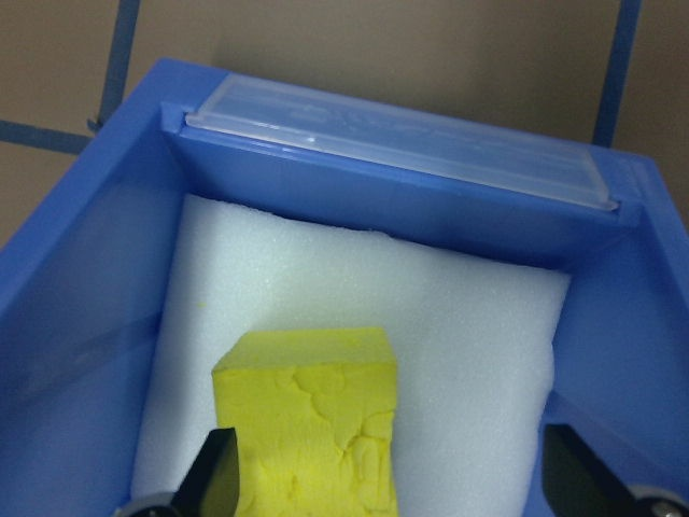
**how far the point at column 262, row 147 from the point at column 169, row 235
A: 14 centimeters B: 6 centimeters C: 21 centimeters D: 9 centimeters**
B

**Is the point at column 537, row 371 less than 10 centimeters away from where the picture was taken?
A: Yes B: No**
B

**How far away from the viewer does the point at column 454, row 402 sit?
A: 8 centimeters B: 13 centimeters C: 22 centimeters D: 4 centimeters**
C

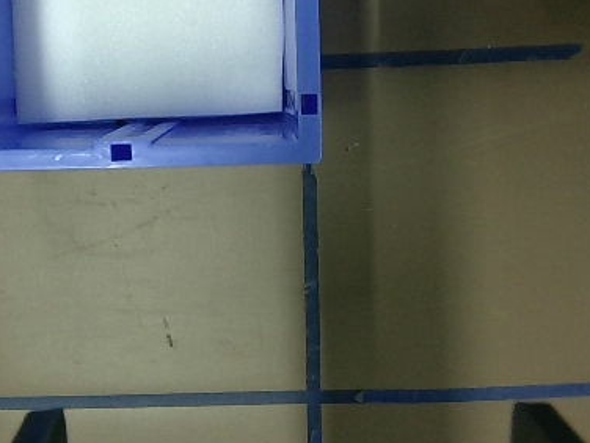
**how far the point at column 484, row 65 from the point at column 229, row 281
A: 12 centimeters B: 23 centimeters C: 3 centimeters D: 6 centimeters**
B

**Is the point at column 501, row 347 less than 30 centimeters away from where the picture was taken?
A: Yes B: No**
B

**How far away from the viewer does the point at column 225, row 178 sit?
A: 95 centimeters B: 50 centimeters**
B

